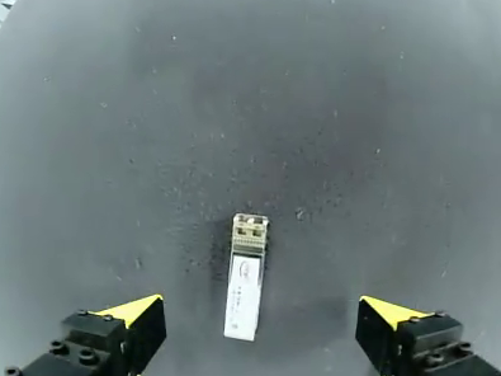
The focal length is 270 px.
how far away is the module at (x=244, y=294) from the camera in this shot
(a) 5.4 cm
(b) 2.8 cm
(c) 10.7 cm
c
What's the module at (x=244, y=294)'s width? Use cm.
1.4 cm
